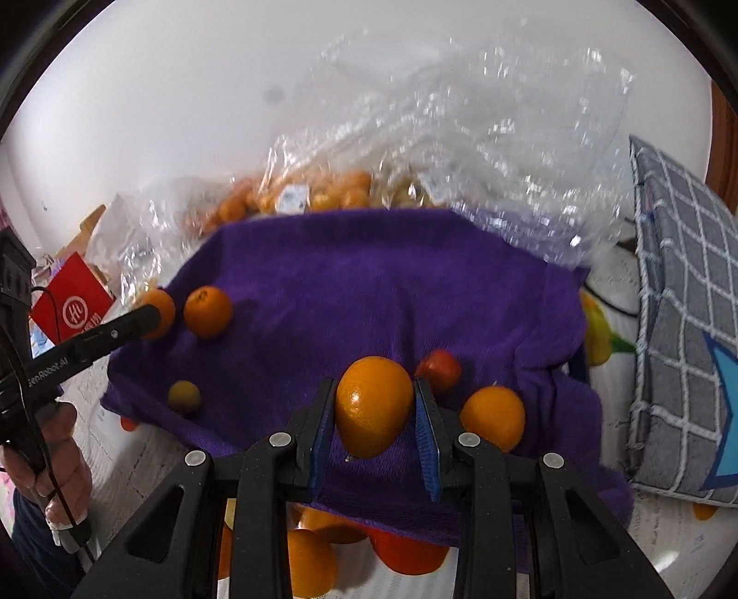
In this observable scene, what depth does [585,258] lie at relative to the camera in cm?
13.9

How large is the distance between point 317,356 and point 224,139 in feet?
1.486

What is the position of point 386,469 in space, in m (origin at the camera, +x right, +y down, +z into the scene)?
(0.006, 0.075, 0.122)

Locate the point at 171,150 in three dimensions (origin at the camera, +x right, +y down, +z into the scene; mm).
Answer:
(-428, -345, 410)

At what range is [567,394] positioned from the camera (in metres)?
0.108

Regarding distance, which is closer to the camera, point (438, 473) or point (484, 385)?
point (438, 473)

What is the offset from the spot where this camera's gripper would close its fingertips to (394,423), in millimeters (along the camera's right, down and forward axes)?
(6, 5, -28)

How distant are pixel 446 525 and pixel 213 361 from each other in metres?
0.191

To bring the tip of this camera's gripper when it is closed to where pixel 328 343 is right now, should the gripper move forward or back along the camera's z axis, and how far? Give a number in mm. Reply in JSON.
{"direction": "forward", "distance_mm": 54}

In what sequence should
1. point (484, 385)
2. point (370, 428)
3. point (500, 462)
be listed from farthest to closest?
point (484, 385), point (370, 428), point (500, 462)

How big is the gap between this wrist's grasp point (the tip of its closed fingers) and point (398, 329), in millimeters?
55

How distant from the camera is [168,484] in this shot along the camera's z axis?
50mm

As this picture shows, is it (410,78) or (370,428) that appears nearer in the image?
(370,428)

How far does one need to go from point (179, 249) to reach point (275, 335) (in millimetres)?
249

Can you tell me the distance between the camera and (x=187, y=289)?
23.7 centimetres

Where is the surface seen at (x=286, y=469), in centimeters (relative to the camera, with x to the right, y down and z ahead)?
(-2.5, 4.4, 6.8)

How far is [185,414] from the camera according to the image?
150 millimetres

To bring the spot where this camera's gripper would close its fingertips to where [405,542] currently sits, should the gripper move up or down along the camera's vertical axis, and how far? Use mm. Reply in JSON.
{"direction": "down", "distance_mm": 70}

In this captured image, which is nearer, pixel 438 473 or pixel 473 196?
pixel 438 473

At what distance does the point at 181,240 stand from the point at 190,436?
12.06 inches

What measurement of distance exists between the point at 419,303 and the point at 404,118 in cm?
21.4

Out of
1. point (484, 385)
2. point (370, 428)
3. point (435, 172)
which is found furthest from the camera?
point (435, 172)

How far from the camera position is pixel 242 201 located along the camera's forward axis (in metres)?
0.366

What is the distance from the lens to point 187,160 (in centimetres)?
42.5

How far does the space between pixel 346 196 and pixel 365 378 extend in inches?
9.34

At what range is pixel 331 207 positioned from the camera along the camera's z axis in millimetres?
288

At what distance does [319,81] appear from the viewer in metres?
0.242
